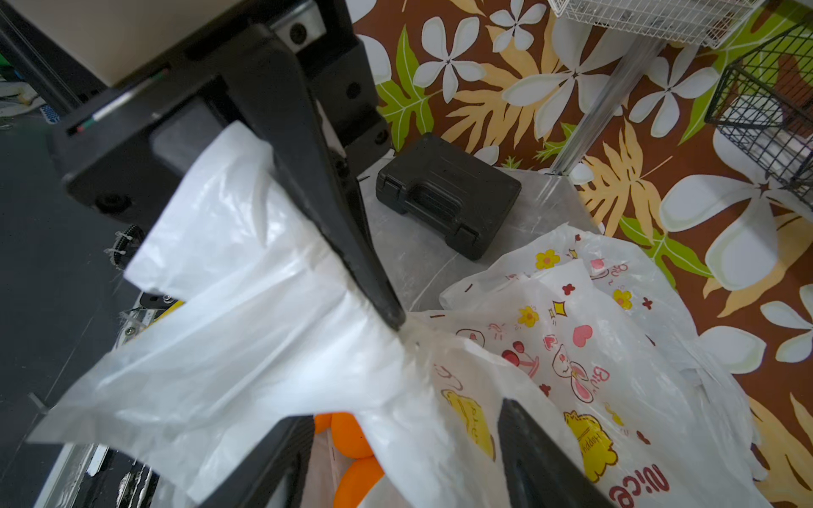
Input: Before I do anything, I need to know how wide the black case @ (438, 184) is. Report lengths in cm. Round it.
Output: 23
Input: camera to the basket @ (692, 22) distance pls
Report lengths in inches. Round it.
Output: 15
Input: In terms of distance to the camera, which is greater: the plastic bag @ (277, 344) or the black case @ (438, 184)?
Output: black case
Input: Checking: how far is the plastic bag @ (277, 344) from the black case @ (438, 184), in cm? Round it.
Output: 47
